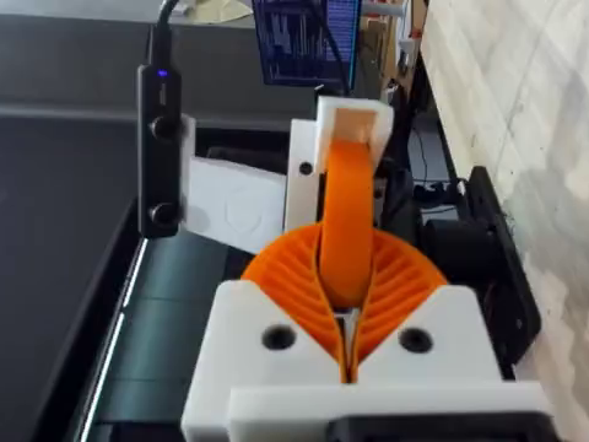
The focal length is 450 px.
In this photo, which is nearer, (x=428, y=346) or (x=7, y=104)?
(x=428, y=346)

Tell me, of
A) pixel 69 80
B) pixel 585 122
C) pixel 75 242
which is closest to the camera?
pixel 585 122

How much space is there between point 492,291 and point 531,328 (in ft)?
0.205

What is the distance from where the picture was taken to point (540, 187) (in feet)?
1.041

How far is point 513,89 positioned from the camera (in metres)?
0.366

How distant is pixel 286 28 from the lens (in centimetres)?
124.6

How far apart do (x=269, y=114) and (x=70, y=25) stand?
1037 mm

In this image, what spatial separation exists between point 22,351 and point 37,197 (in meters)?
0.789

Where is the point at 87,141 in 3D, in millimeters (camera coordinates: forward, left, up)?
(2499, 1098, 425)

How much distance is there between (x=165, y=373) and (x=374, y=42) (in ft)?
5.634

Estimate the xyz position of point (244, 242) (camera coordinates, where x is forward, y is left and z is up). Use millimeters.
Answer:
(309, 33, -15)

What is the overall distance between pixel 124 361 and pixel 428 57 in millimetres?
2062

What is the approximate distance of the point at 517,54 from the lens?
362 millimetres

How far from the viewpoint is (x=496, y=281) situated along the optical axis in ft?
1.196

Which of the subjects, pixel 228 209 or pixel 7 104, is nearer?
pixel 228 209

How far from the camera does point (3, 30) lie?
2.337 metres

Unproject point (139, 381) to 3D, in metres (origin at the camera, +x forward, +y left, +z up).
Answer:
(2.150, 0.710, -0.738)

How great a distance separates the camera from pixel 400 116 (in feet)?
3.634

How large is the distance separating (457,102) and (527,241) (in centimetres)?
23.8

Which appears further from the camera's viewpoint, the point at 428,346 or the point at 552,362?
the point at 552,362

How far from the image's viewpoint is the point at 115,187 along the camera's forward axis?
2.320m

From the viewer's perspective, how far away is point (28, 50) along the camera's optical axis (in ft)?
7.817

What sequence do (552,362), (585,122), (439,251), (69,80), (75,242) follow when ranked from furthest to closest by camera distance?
(69,80) → (75,242) → (439,251) → (552,362) → (585,122)
